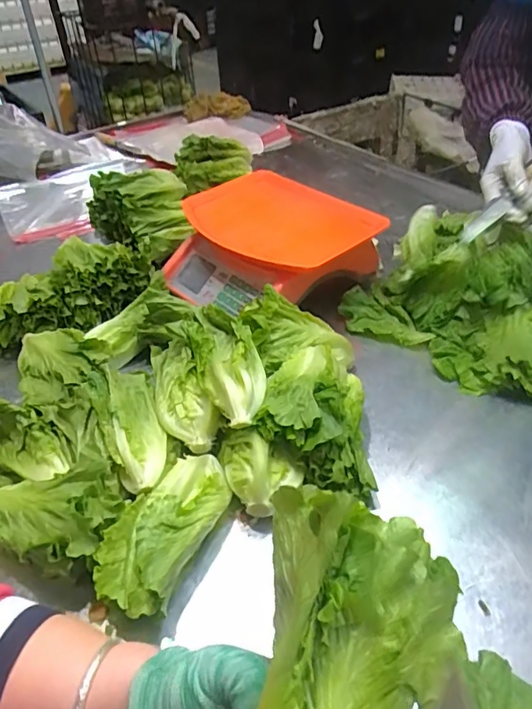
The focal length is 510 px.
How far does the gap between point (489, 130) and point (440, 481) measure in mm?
568

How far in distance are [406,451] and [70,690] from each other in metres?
0.45

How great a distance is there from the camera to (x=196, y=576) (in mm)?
503

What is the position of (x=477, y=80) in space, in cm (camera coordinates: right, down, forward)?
(35.3, -45.7, 86.0)

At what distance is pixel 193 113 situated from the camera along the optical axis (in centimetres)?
150.6

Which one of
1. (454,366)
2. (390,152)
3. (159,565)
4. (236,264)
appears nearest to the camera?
(159,565)

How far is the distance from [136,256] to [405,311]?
439 mm

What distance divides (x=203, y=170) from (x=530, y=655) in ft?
3.22

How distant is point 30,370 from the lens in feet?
2.30

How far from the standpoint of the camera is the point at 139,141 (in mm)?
1418

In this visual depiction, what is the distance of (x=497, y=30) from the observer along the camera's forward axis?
0.83m

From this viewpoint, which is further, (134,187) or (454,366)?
(134,187)

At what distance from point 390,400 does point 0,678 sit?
1.755 feet

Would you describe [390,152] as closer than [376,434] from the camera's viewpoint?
No

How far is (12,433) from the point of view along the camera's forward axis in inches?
23.77

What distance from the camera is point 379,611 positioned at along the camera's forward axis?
0.24 metres

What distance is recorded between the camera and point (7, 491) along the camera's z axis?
1.729 ft

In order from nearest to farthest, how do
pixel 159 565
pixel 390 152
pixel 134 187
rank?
pixel 159 565
pixel 134 187
pixel 390 152

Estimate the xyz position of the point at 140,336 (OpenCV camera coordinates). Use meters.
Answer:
(-0.178, -0.026, 0.725)

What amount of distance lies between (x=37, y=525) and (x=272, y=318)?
36.6cm

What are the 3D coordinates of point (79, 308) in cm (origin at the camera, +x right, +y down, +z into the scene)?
(-27.9, -6.8, 76.7)

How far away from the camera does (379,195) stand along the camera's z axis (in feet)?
3.87

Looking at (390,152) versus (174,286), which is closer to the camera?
(174,286)
